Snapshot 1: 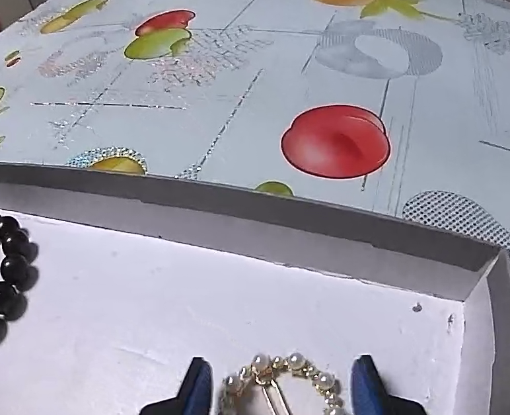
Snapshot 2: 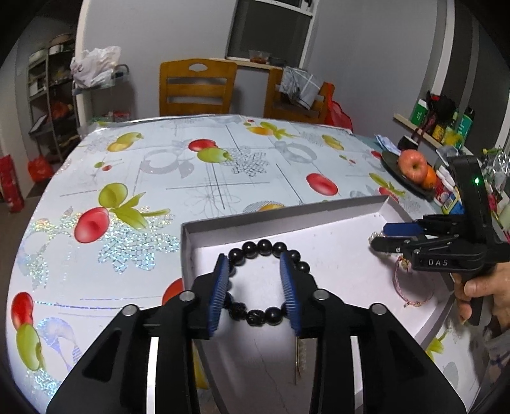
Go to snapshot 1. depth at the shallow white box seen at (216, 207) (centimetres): 14.4
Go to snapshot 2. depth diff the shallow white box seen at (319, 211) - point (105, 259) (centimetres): 6.5
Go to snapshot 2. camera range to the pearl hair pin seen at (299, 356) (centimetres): 11.6
